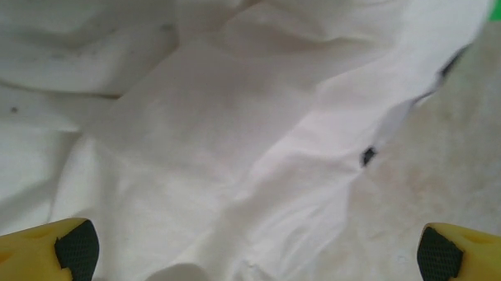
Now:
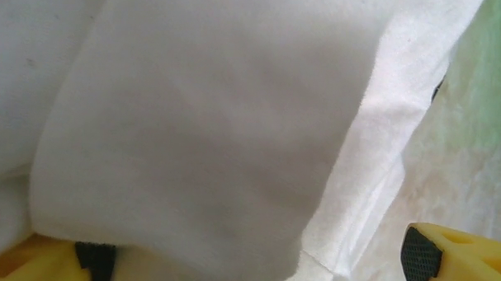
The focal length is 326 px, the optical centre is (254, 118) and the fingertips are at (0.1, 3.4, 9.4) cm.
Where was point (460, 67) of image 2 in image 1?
[462, 102]
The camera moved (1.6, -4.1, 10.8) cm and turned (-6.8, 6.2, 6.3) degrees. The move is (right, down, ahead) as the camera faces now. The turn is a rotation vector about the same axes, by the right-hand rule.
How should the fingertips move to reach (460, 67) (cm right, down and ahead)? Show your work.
Match in image 1: (462, 102)
Lens distortion: small
With the camera's turn undone = (462, 102) rotated by (6.8, -6.2, -6.3) degrees = (413, 45)
Disparity in x = 413 − 460 = -47 px
Pixels from centre = 413 − 254 = 159 px
Depth = (focal length × move right − pixels from centre × move ahead) / disparity = (326 × 1.6 − 159 × 10.8) / (-47) = (521.6 − 1717.2) / (-47) = -1195.6 / (-47) = 25.4 cm
Right of the camera ≈ 16.3 cm
Down from the camera ≈ -4.1 cm
From the fingertips = (right, down, depth) − fingertips = (16.3, -4.1, 25.4) − (0.1, 3.4, 9.4) = (16.2, -7.5, 16.0) cm
Between the fingers? no
